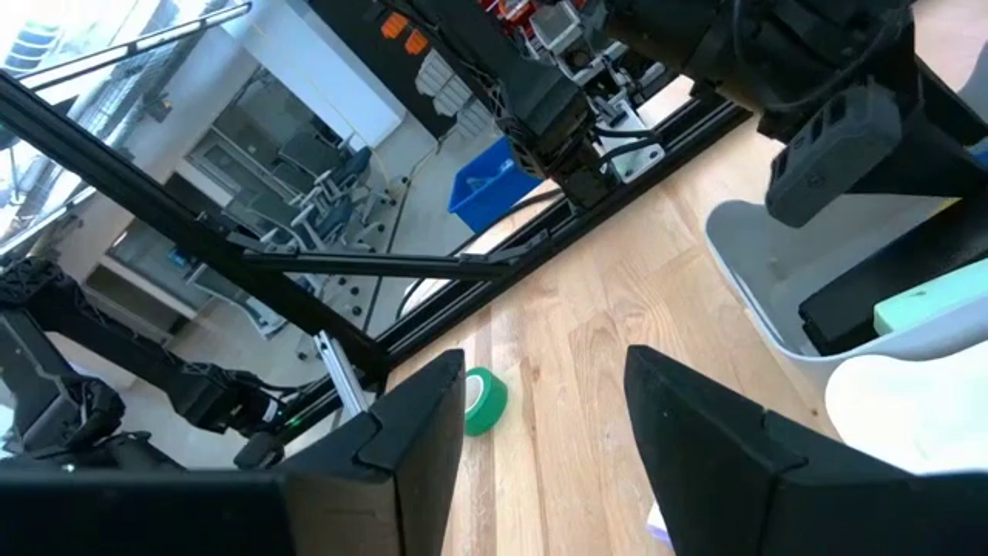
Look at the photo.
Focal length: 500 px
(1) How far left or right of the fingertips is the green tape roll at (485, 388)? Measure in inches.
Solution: left 0.8 in
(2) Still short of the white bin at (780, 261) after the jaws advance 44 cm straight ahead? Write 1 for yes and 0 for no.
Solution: 0
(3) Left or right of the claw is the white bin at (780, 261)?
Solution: right
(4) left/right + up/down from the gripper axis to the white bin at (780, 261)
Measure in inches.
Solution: right 6.9 in / down 1.8 in
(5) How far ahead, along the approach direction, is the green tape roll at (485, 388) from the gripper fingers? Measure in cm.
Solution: roughly 30.1 cm
